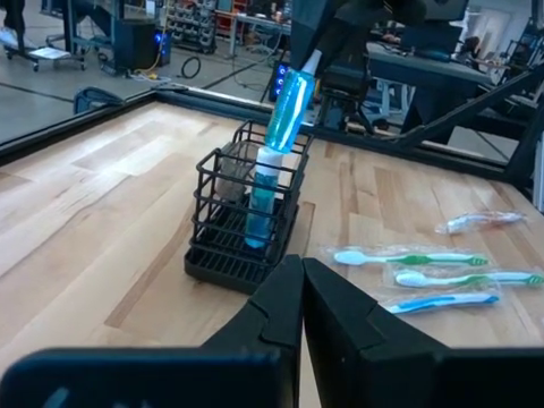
### How much jaw opening does the small bottle at (299, 85) require? Reply in plain English.
Close to 25 mm.

### I'm curious how long the small bottle at (299, 85) is. Reply in plain English.
It measures roughly 77 mm.

